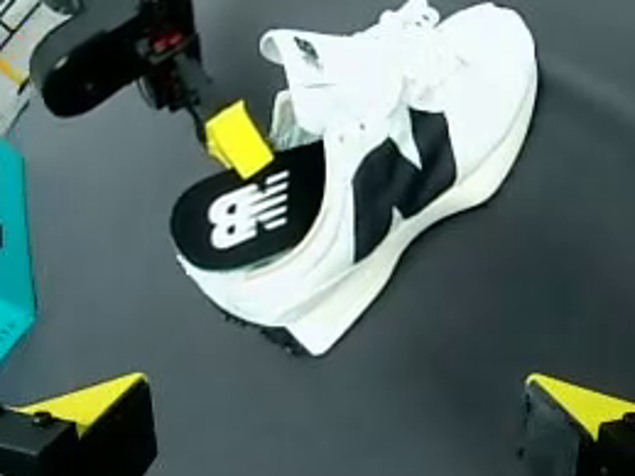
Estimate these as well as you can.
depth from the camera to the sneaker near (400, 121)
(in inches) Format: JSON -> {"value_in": 12.2}
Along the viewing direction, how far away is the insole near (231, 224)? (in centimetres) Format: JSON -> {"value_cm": 28.8}
